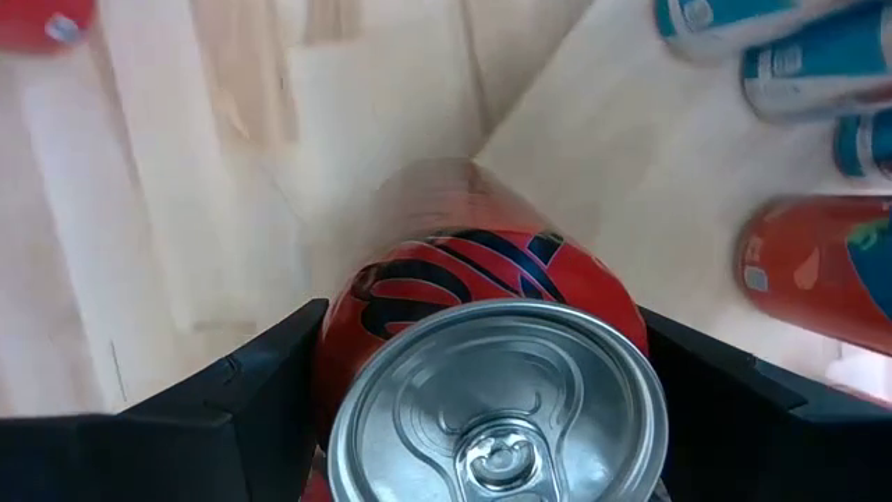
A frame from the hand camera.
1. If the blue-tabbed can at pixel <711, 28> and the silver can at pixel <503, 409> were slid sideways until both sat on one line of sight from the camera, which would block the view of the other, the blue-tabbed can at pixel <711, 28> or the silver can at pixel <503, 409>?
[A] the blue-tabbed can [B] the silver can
B
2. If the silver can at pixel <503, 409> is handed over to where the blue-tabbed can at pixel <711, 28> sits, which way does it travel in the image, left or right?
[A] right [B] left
A
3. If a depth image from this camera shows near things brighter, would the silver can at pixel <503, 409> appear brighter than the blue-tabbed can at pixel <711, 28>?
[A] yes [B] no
A
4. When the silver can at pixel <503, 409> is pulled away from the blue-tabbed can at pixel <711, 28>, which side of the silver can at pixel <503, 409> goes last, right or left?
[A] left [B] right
B
